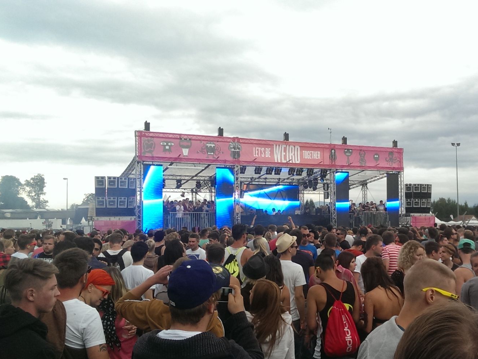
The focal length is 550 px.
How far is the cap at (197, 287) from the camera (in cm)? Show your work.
Opposite edges: (167, 286), (220, 286)
True size ≈ 21.3 cm
Size in the image = 220 - 167 = 53 px
Distance = focal length * true size / size in the image = 550 * 21.3 / 53 = 221.0 cm
